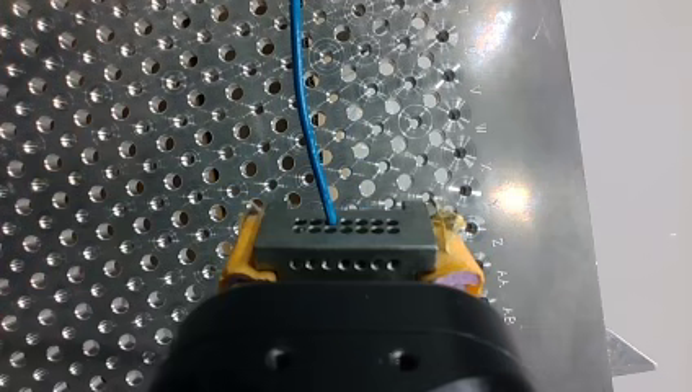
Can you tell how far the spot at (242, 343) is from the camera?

Approximately 8 cm.

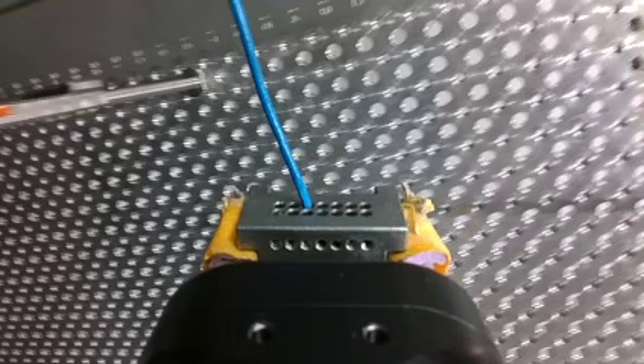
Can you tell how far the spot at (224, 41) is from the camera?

Approximately 33 cm.

